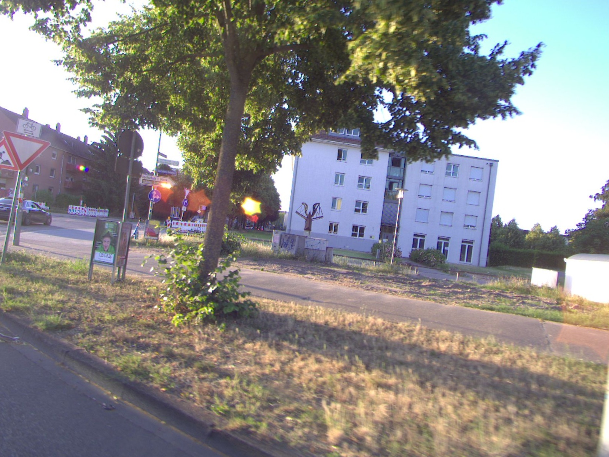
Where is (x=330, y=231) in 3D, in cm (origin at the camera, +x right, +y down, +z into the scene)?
(300, 37, 4275)

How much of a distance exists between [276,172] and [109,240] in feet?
12.9

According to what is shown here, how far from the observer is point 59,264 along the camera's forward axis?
32.5 feet

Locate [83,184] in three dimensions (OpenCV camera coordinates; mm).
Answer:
(-35900, -6918, 62569)

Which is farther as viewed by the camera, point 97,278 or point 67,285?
point 97,278

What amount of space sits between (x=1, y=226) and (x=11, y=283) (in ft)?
59.5

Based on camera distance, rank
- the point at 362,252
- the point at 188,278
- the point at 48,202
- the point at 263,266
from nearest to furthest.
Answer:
1. the point at 188,278
2. the point at 263,266
3. the point at 362,252
4. the point at 48,202

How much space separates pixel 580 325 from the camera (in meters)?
8.92

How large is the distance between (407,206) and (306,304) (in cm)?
3676

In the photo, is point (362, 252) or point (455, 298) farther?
point (362, 252)

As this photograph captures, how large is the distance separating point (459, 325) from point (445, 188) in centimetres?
3821

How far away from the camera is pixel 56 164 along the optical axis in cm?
6000

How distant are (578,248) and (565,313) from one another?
2539 centimetres

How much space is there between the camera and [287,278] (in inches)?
474

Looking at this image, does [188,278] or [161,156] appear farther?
[161,156]

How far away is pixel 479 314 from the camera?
29.8 ft

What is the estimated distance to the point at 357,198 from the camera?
42.7m

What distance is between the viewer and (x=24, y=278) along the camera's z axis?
750 centimetres

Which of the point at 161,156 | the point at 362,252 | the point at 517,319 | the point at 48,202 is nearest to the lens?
the point at 517,319

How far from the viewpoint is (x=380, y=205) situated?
42.7 meters

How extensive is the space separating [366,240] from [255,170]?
113 ft

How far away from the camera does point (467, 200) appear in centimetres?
4305

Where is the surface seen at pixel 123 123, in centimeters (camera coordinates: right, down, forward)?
(-346, -193, 735)
